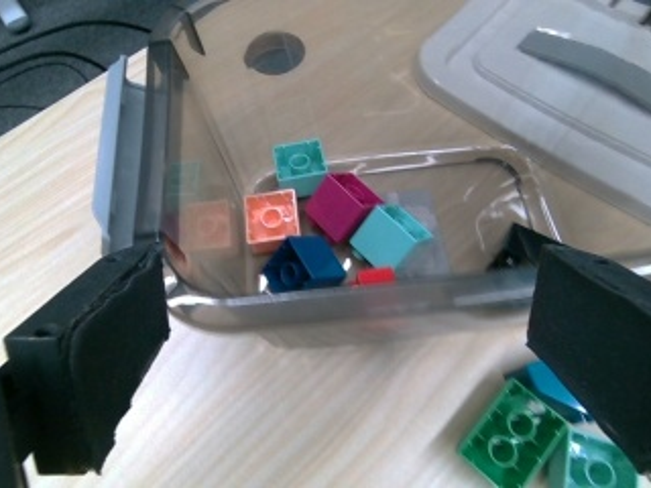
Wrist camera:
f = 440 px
What depth would a depth sensor at the camera report for point <627, 141>? In meters, please.
Point <627, 141> appears at a camera distance of 0.304 meters.
What depth would a depth sensor at the camera report for point <627, 428>? In meters, please.
Point <627, 428> appears at a camera distance of 0.073 meters.
What depth would a depth sensor at the camera report for point <346, 133>? In meters, please.
Point <346, 133> appears at a camera distance of 0.323 meters.
What depth would a depth sensor at the camera report for point <51, 186>? In meters, please.
Point <51, 186> appears at a camera distance of 0.310 meters.
What depth would a depth sensor at the camera report for point <310, 247>? In meters, please.
Point <310, 247> appears at a camera distance of 0.250 meters.
What depth would a depth sensor at the camera report for point <599, 360>? In meters, please.
Point <599, 360> appears at a camera distance of 0.078 meters.
Tell me the distance from the camera to point <542, 53>. In meters, please.
As far as I can tell, point <542, 53> is 0.339 meters from the camera.
